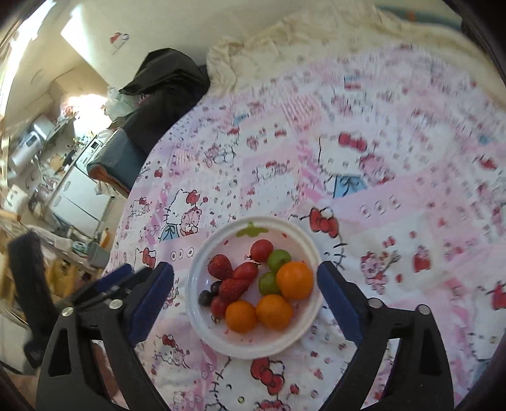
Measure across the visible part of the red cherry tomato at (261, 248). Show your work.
Real size ≈ 3.3 cm
Endpoints: (254, 260), (267, 240)
Size in the image = √((267 - 254)² + (260 - 240)²) = 24 px
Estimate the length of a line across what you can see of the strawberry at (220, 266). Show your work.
Real size ≈ 3.4 cm
Endpoints: (209, 273), (230, 262)
Size in the image = √((230 - 209)² + (273 - 262)²) = 24 px
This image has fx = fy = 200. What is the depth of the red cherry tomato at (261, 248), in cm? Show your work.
Depth = focal length × real size / size in the image = 200 × 3.3 / 24 = 27.5 cm
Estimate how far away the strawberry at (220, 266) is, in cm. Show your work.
Depth = focal length × real size / size in the image = 200 × 3.4 / 24 = 28.3 cm
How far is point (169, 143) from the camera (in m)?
0.520
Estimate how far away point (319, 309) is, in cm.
18.9
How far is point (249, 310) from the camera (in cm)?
21.0
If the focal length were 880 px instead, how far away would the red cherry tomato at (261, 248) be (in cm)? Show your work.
Depth = focal length × real size / size in the image = 880 × 3.3 / 24 = 121.0 cm
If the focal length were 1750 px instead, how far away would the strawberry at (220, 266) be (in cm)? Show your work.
Depth = focal length × real size / size in the image = 1750 × 3.4 / 24 = 247.9 cm
